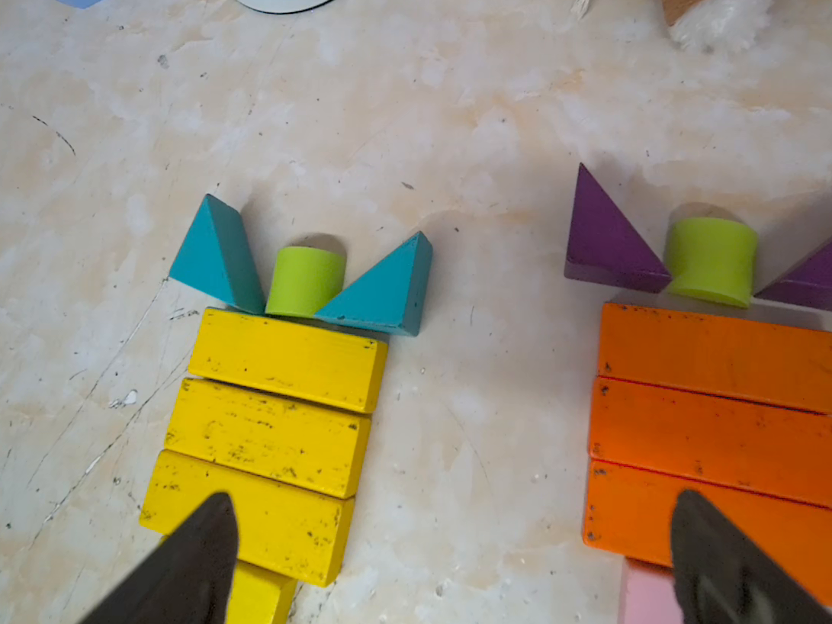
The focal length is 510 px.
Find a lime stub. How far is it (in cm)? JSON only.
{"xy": [306, 280], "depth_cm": 24.2}
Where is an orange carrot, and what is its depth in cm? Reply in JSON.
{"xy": [720, 419], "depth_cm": 19.7}
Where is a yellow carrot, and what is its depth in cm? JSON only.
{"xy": [276, 419], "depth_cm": 22.7}
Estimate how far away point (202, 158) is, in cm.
29.1
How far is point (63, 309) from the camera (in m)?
0.28
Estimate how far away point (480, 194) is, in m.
0.26
